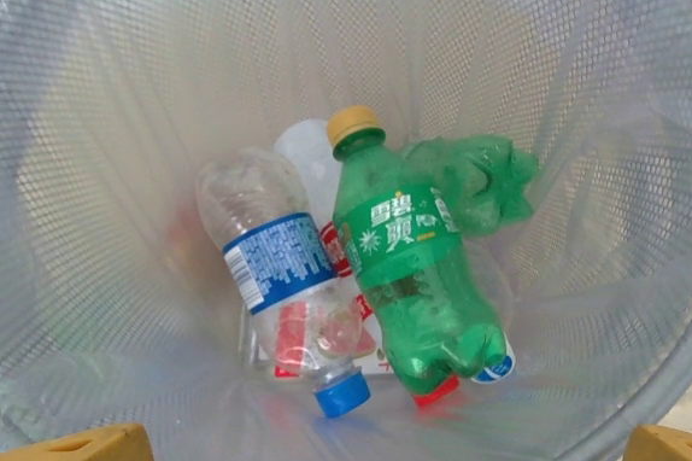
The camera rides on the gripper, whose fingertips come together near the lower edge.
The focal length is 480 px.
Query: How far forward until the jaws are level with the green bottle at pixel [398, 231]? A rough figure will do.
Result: It's 6 in.
